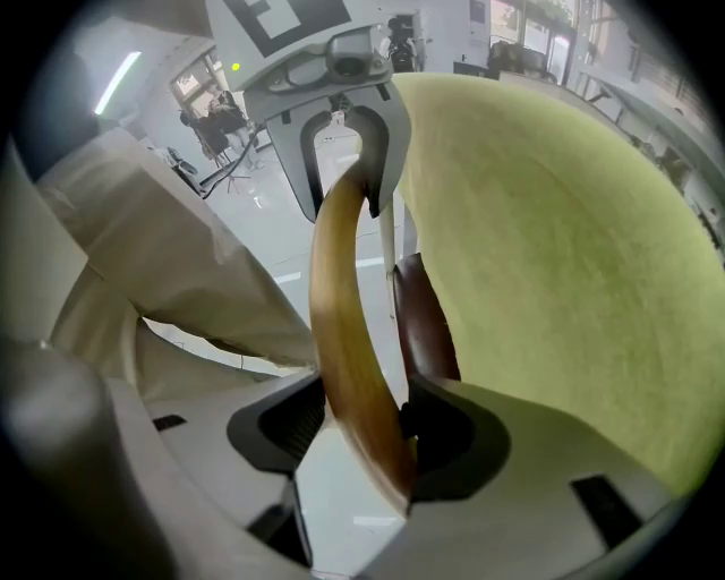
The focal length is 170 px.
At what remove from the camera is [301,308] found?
0.93m

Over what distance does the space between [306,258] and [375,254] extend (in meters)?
0.45

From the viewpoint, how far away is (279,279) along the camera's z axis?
1.04 metres

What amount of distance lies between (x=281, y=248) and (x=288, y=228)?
0.20 m

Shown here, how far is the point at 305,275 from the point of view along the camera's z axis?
3.321ft

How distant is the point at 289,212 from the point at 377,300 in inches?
44.21

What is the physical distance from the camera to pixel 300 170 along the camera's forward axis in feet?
0.36

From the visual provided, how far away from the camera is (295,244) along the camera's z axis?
114.4 centimetres

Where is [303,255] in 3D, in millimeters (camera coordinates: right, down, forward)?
(-412, -233, 1080)

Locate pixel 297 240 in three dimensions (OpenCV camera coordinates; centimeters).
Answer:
(-48.8, -35.9, 115.4)

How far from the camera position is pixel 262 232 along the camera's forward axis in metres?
1.29

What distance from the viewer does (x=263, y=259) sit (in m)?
1.15

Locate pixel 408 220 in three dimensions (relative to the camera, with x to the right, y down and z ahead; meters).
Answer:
(0.128, -0.211, 0.484)

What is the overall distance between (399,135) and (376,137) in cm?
2.0

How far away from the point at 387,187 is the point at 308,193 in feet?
0.22

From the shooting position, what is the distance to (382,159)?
0.388 feet

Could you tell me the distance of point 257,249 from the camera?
3.974ft
